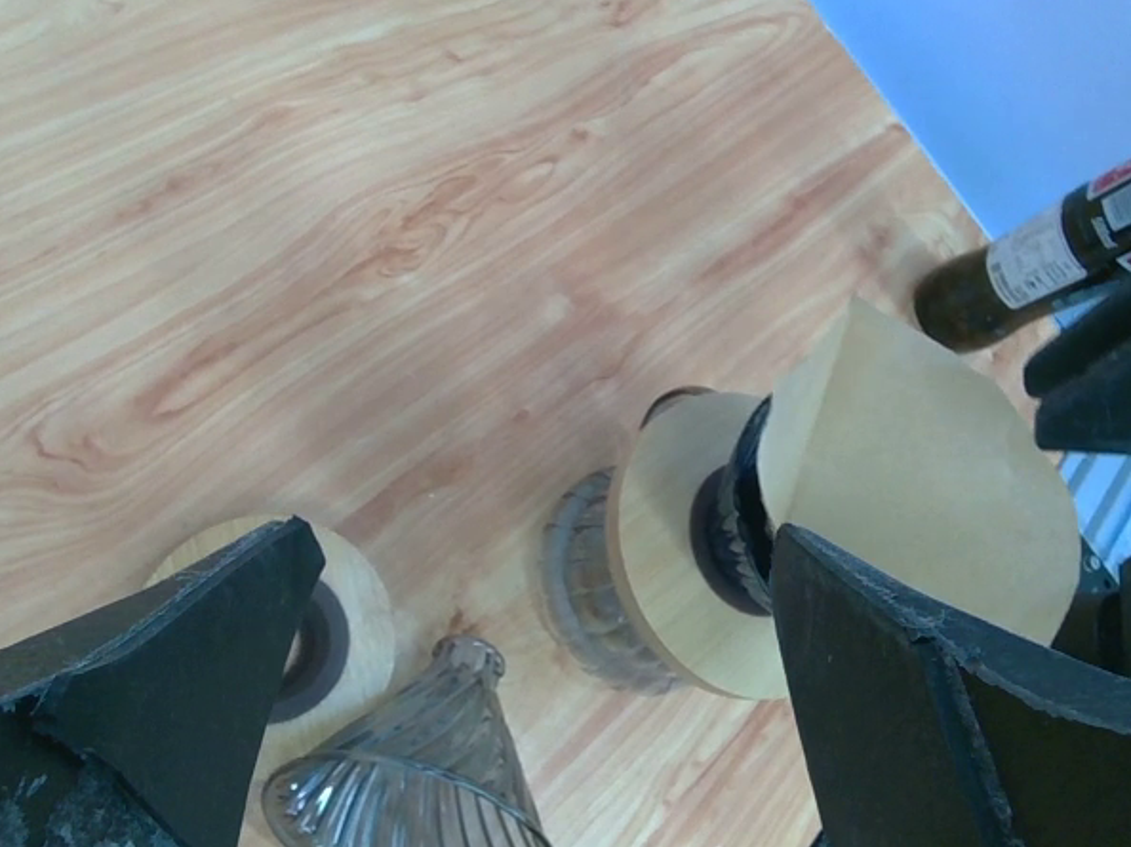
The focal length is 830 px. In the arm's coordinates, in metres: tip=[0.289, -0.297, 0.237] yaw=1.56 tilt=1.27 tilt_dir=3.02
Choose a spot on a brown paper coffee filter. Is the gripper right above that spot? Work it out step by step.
Brown paper coffee filter: pixel (903, 465)
Spot straight below the gripper: (345, 650)
Offset right in the picture: about 0.115 m
Offset up in the picture: about 0.037 m
Picture right, in the arm's axes = (cos(yaw), sin(yaw)) = (cos(1.56), sin(1.56)) = (0.011, 1.000)
Picture up, in the arm's axes = (-sin(yaw), cos(yaw)) = (-1.000, 0.011)
Move = offset right * picture right + offset up * picture up = 0.115 * (0.011, 1.000) + 0.037 * (-1.000, 0.011) = (-0.036, 0.115) m
Goal = tip + move = (0.289, -0.297) + (-0.036, 0.115) = (0.253, -0.182) m
Distance to move = sqrt((-0.036)^2 + 0.115^2) = 0.121 m
Lined up (within 0.02 m)? 0.121 >= 0.02, so no
